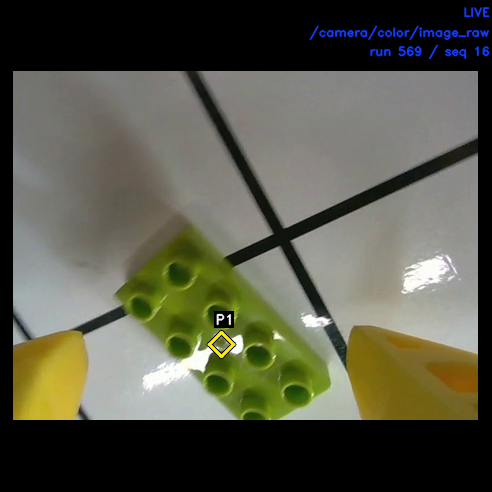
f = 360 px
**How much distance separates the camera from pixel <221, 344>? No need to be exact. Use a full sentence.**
The z-distance from the camera to pixel <221, 344> is 11 centimetres.

